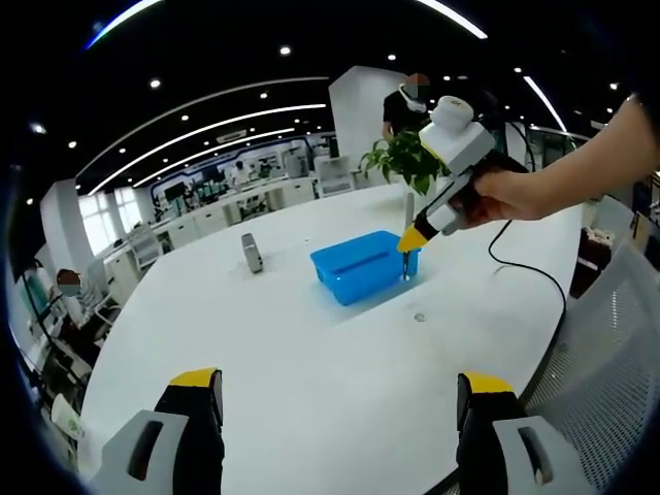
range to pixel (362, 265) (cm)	42.8
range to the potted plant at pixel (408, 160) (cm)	64.2
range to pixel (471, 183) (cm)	18.3
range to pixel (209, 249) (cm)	72.1
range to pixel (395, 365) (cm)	22.6
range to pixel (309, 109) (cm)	418.7
